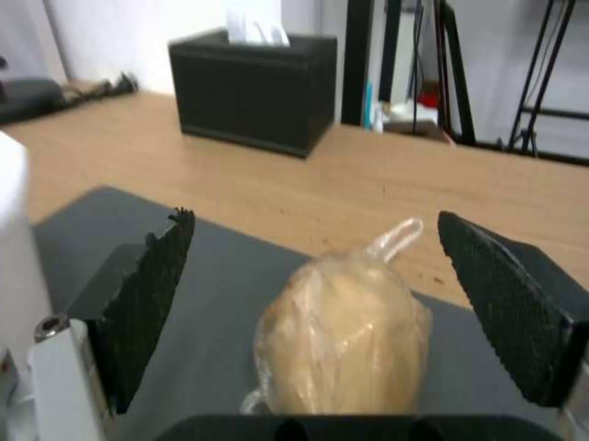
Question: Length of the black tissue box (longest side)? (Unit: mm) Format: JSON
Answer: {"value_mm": 224}

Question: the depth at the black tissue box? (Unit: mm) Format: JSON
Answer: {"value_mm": 369}

